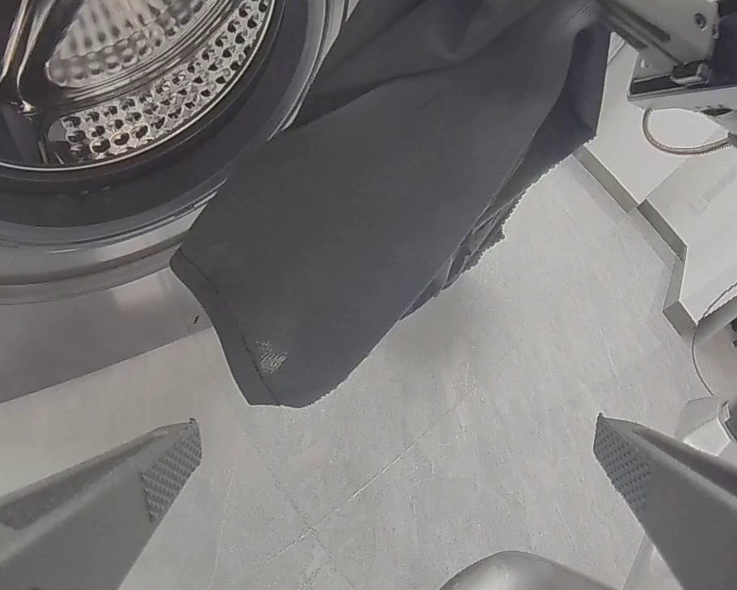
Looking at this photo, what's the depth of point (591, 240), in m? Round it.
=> 1.67 m
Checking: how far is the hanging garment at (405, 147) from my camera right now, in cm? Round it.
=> 17 cm
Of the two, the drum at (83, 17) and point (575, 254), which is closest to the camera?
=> the drum at (83, 17)
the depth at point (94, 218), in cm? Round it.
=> 32 cm
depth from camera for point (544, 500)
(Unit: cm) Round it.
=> 81 cm
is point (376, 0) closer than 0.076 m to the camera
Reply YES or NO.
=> NO
